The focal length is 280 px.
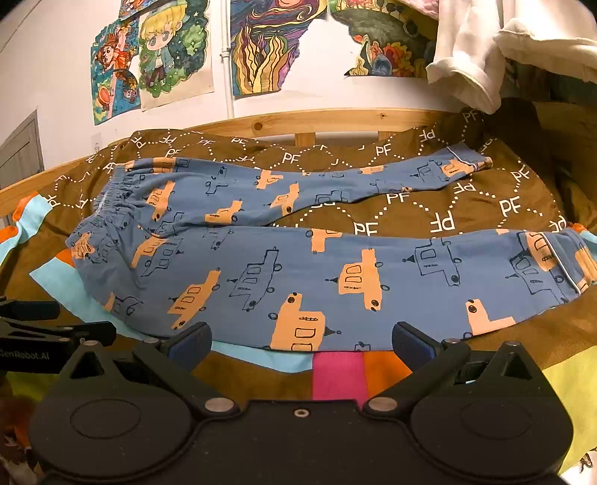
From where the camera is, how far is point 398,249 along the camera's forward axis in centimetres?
29.7

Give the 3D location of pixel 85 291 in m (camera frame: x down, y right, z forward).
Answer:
(0.046, -0.288, 0.286)

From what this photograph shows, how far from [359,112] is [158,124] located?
578mm

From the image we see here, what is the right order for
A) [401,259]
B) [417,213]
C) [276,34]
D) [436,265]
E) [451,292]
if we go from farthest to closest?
[276,34]
[417,213]
[401,259]
[436,265]
[451,292]

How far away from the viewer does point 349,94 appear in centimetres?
58.6

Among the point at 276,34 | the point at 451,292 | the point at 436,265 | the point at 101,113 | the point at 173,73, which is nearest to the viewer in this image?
the point at 451,292

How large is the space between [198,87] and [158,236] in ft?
1.613

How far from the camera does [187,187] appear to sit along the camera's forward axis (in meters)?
0.451

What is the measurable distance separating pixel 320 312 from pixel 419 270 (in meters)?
0.109

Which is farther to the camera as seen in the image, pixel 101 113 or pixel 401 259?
pixel 101 113

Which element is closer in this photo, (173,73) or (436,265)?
(436,265)

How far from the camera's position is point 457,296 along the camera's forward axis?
21.3cm

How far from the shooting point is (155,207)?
40.4 centimetres

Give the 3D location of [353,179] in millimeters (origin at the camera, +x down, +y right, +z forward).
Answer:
(-121, 79, 416)

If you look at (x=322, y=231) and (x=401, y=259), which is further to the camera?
(x=322, y=231)

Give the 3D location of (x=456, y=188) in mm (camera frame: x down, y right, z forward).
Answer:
(-94, 209, 328)

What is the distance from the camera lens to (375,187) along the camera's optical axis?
0.378 metres

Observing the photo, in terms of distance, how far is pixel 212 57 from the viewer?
575mm

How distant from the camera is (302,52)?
552 millimetres

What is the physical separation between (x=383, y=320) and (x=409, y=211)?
0.178 meters

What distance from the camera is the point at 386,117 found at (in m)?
0.540

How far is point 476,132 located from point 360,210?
29.4 cm

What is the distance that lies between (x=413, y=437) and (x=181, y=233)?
406 mm
